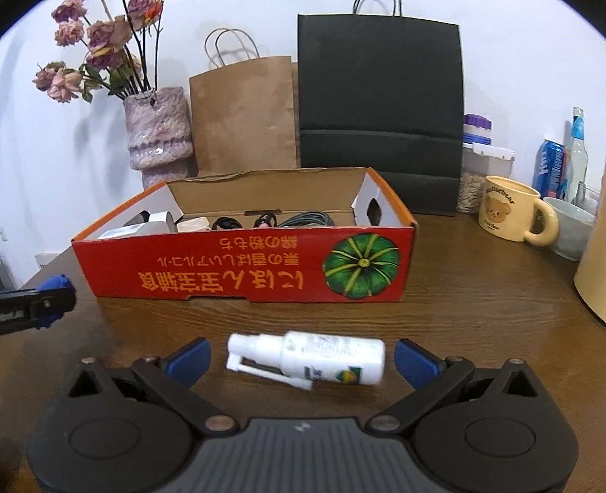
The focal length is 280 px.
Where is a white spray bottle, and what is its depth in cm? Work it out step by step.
Pixel: (307, 358)
Opposite edges: (302, 389), (308, 332)
Size in pixels = √((308 - 302)² + (389 - 332)²) = 57 px
True size ≈ 3.5 cm
Distance = focal length × true size / size in pixels = 280 × 3.5 / 57 = 17.2 cm
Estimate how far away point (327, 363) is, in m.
0.15
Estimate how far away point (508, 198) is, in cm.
30.8
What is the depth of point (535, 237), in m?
0.30
